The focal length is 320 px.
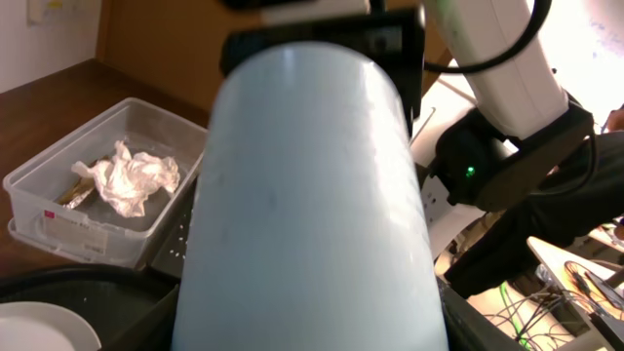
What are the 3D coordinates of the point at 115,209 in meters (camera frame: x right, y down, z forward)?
(-0.330, 0.055, 0.526)

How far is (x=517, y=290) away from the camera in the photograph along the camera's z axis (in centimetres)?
245.0

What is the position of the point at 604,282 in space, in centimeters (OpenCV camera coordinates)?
(128.4, 46.6, 137.8)

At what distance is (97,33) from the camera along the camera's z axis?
0.84 m

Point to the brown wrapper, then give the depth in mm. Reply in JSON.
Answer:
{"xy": [84, 185], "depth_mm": 522}

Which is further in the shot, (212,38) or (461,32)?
(212,38)

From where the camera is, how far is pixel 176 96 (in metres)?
0.92

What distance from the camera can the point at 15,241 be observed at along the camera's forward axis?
1.437 ft

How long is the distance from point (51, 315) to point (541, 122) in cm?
58.0

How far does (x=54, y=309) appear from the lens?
380 millimetres

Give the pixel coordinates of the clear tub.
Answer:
[58,195]

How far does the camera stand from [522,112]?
0.940 feet

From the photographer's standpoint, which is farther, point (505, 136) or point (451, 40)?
point (505, 136)

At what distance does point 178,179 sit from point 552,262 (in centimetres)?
150.7

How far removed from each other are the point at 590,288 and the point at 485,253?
1.669 feet

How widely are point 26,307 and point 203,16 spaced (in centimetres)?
70.7

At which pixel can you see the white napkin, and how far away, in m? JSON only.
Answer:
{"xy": [132, 175], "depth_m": 0.568}

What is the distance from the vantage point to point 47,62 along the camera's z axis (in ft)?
2.32

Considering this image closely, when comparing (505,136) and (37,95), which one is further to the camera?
(37,95)

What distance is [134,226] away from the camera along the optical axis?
1.739 ft
